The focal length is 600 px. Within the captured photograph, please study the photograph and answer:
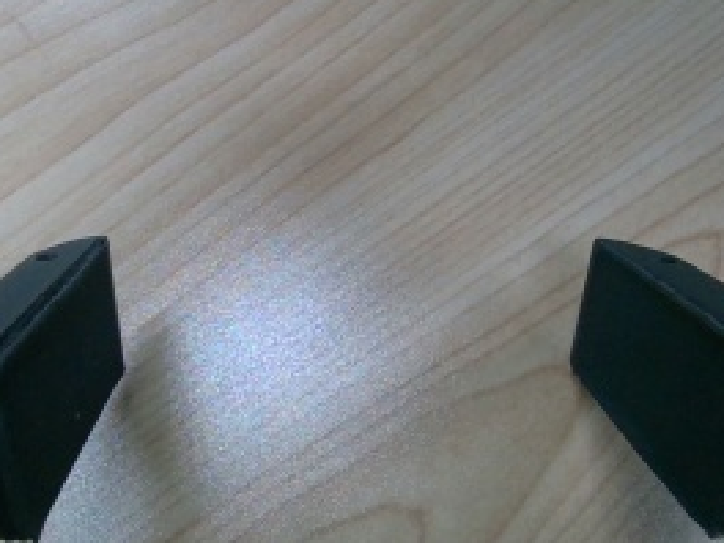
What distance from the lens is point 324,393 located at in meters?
0.101

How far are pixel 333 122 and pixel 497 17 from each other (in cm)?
4.7

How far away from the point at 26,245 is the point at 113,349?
39 millimetres

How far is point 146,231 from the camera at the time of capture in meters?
0.113

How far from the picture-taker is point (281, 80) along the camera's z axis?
0.129m

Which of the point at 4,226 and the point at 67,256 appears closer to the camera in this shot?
the point at 67,256

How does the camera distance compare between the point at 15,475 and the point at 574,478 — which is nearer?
the point at 15,475

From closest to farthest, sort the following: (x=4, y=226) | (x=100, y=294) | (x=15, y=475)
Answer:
(x=15, y=475)
(x=100, y=294)
(x=4, y=226)

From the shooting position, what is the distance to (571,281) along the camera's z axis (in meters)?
0.112

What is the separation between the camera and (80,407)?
75 mm

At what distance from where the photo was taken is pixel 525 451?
0.099m

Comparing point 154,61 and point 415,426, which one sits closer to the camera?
point 415,426

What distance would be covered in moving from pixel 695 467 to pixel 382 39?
103 millimetres

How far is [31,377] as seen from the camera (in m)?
0.063

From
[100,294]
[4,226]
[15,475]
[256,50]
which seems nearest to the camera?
[15,475]

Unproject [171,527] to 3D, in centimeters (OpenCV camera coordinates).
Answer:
(-3.1, 4.1, 9.1)

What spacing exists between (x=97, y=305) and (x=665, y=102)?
11.8 centimetres

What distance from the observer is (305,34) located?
5.33 inches

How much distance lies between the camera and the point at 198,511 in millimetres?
93

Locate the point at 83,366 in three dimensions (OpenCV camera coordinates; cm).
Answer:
(-3.7, 1.3, 7.5)

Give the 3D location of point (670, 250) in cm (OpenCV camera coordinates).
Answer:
(5.7, -0.4, 11.5)

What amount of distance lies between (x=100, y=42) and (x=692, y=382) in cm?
13.3
